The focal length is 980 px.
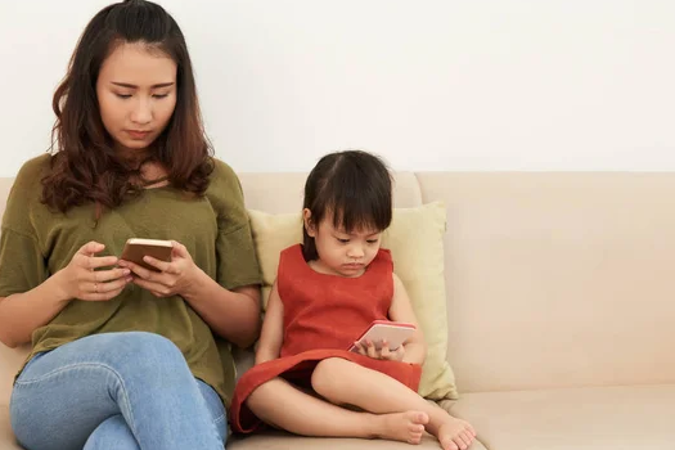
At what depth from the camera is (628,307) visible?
2343 mm

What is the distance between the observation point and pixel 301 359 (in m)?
1.91

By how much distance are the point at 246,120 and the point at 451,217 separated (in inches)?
24.5

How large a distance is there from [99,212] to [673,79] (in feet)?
5.52

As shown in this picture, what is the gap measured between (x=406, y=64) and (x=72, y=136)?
3.27ft

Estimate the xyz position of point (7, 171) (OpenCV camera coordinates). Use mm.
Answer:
(-844, -136, 2508)

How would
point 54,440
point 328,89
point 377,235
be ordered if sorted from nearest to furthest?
point 54,440 → point 377,235 → point 328,89

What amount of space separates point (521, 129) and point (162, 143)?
3.55 ft

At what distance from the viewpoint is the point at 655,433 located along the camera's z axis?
189 cm

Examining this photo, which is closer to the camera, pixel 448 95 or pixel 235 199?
pixel 235 199

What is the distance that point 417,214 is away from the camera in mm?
2259

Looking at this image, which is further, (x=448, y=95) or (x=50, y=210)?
(x=448, y=95)

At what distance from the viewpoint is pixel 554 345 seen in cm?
230

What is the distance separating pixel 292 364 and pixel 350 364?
113 millimetres

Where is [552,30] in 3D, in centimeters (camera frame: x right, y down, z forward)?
(60, -54, 273)

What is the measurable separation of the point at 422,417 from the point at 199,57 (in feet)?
3.93

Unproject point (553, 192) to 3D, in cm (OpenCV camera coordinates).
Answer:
(53, -8, 241)

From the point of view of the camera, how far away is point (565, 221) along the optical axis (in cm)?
237

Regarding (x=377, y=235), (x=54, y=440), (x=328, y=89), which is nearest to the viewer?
(x=54, y=440)

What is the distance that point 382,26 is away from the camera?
8.65 ft

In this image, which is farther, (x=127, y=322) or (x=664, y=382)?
(x=664, y=382)

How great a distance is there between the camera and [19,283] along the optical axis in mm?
2048

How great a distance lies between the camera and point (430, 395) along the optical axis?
217 centimetres
